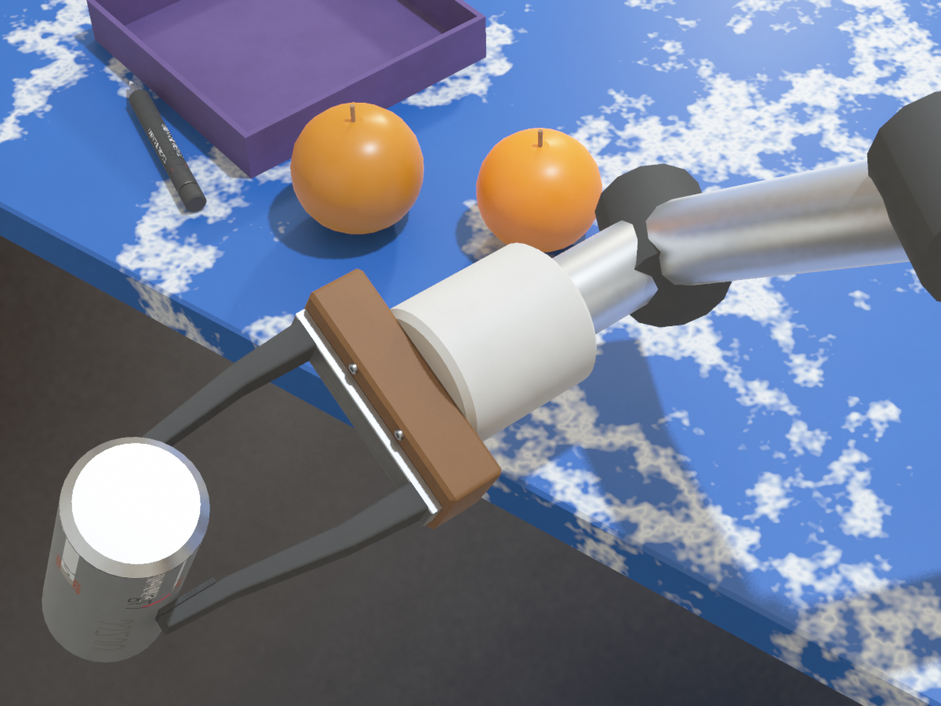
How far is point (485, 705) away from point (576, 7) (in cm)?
73.8

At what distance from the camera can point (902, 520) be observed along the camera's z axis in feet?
2.59

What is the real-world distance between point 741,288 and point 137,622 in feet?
1.29

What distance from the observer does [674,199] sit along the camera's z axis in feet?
2.51

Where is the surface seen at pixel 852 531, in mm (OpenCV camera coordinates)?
(179, 83, 786)

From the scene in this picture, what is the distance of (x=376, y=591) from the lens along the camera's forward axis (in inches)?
65.01

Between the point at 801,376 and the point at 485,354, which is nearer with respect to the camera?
the point at 485,354

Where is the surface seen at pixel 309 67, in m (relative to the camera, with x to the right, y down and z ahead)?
(-0.098, -0.174, 1.026)

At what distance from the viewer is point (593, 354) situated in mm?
732

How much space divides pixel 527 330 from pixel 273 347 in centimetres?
10.7

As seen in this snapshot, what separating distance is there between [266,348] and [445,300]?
0.256 ft

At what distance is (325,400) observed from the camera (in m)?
0.87

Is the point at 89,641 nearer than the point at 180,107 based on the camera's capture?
Yes

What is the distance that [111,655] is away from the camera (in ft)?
2.27

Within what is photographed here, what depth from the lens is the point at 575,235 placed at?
35.13 inches

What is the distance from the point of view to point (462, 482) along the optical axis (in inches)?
27.07

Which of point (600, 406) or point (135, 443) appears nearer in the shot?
point (135, 443)

